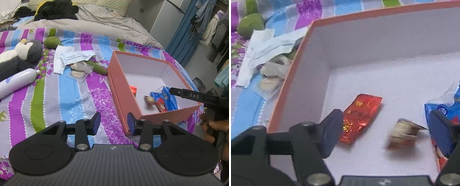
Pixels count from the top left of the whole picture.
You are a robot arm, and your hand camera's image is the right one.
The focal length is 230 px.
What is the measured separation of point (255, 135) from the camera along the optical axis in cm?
8.6

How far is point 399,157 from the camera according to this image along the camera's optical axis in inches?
12.08

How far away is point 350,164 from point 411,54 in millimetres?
248

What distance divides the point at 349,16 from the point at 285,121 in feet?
0.73

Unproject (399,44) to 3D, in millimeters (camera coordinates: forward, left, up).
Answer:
(418, -103, 93)

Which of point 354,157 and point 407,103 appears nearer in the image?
point 354,157

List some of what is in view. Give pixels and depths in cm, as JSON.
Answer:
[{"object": "brown snack pouch", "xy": [404, 134], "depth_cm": 29.4}, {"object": "red packet", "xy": [361, 115], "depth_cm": 36.5}]

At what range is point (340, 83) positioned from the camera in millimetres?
442

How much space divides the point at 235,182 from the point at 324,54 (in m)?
0.40

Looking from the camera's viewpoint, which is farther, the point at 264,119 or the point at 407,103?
the point at 264,119

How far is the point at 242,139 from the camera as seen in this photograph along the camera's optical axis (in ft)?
0.27

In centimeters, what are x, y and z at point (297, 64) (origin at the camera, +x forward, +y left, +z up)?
(33.2, 7.3, 4.0)

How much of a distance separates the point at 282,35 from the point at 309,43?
8.96 inches

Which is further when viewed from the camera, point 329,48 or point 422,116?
point 329,48

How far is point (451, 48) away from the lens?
40.7 centimetres

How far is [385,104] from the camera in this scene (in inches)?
14.90

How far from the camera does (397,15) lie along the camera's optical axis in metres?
0.38

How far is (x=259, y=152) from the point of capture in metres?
0.08
